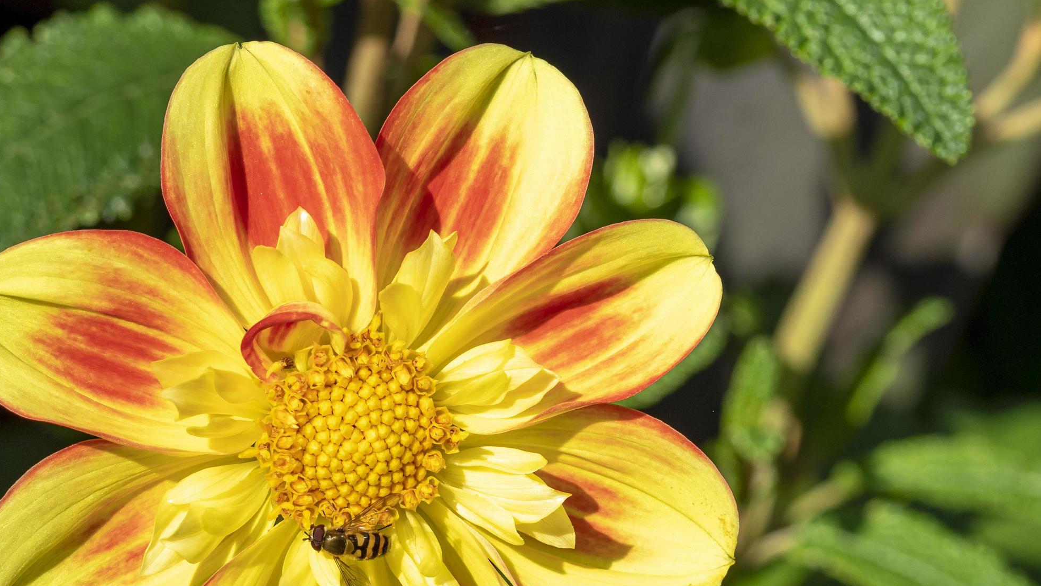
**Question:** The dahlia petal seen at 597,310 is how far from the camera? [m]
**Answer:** 0.230

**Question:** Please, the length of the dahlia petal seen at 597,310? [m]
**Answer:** 0.037

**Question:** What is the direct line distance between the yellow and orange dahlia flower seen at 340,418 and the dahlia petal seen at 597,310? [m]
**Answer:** 0.035

